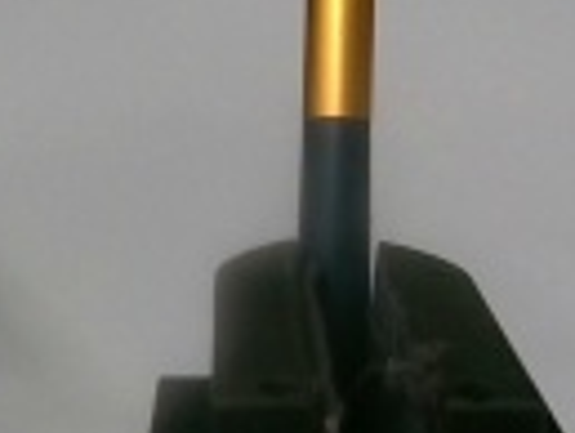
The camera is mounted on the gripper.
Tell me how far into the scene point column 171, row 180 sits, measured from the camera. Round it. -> About 38 centimetres.
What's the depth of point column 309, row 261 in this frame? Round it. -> About 10 centimetres.
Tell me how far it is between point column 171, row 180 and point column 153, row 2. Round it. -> About 15 centimetres.
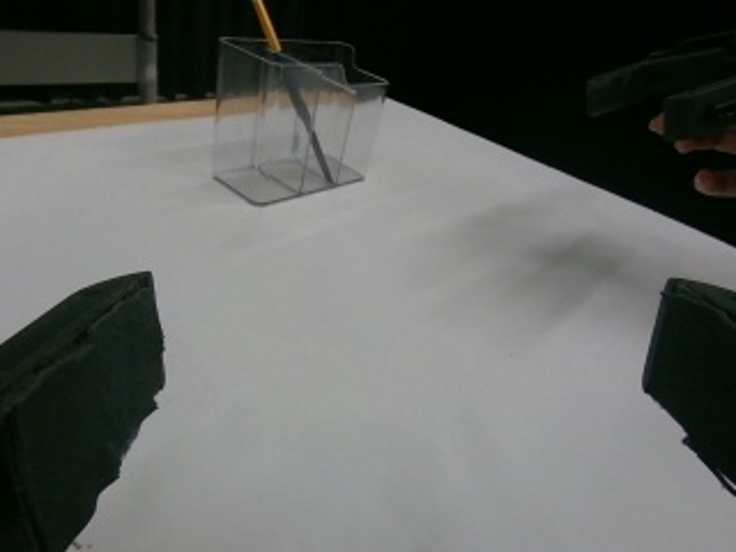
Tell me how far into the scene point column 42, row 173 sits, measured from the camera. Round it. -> About 34 centimetres.
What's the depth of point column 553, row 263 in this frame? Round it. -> About 40 centimetres.
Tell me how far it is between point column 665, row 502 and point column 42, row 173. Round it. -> About 41 centimetres.
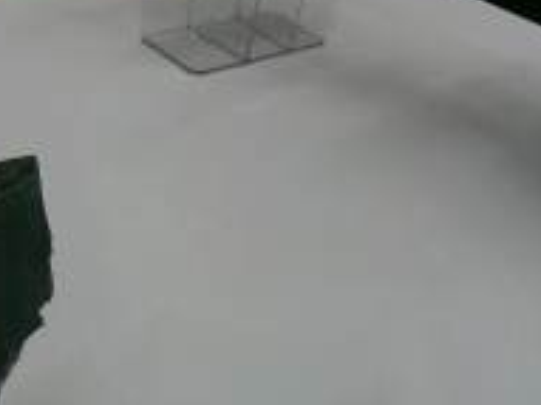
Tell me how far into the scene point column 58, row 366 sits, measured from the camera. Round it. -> About 20 centimetres.
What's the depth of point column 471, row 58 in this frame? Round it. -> About 48 centimetres.
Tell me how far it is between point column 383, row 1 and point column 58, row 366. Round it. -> About 46 centimetres.
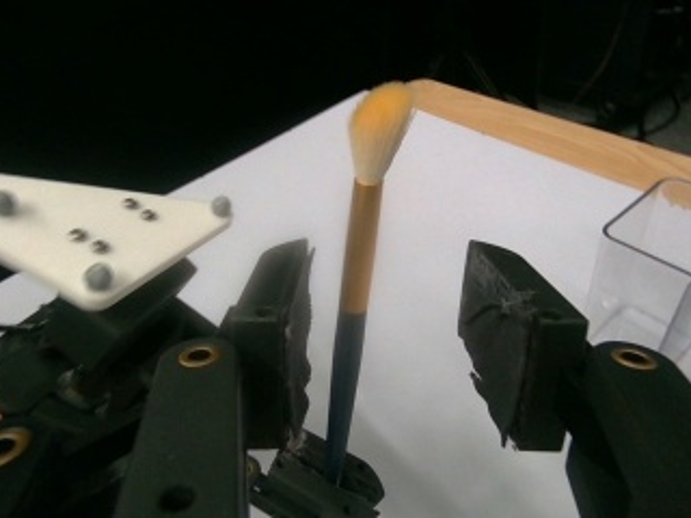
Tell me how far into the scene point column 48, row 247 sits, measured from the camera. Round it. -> About 13 centimetres.
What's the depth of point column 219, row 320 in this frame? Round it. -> About 37 centimetres.
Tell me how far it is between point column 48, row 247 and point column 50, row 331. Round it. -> About 3 centimetres.
